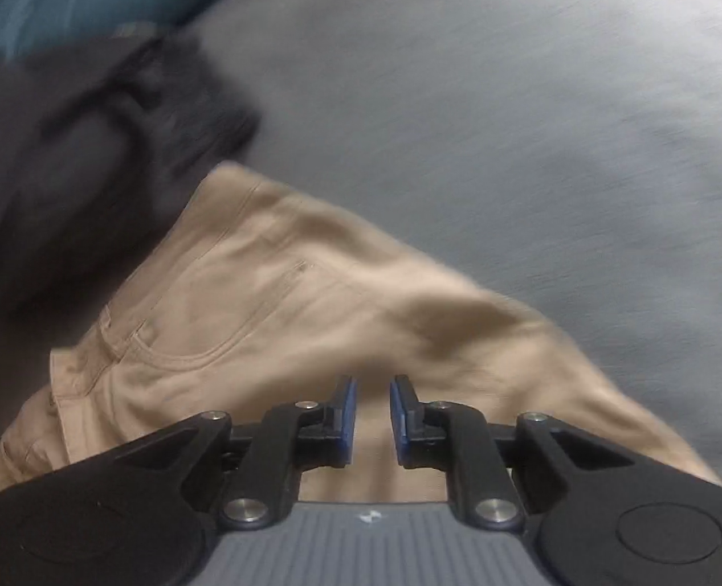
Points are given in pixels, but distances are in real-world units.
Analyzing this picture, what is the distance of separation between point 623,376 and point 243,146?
28.7cm

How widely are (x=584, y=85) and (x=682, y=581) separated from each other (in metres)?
0.295

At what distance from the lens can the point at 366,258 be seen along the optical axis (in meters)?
0.204

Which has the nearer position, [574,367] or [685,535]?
[685,535]

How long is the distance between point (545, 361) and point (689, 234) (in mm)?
116

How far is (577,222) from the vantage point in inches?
7.61

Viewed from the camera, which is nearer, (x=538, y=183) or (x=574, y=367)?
(x=574, y=367)

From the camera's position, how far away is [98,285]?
0.257 metres

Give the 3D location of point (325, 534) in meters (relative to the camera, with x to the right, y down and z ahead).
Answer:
(-0.005, 0.034, 0.053)

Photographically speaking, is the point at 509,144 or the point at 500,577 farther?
the point at 509,144

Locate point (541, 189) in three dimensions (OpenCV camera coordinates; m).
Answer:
(0.096, -0.056, 0.208)

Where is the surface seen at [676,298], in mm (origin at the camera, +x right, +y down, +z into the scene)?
(148, 0, 160)

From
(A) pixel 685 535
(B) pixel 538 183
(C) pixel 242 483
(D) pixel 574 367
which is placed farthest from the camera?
(B) pixel 538 183

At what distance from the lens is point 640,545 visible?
0.139 ft

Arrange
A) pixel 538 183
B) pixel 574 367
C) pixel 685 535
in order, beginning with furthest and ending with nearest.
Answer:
1. pixel 538 183
2. pixel 574 367
3. pixel 685 535

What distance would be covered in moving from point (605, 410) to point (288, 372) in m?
0.130

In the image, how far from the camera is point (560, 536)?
0.158 feet

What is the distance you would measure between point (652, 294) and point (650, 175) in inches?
3.07

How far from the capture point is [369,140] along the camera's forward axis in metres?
0.260

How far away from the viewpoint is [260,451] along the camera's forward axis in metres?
0.075

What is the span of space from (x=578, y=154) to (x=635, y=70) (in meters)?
0.119

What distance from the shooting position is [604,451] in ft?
0.231

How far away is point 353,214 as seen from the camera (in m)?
0.235
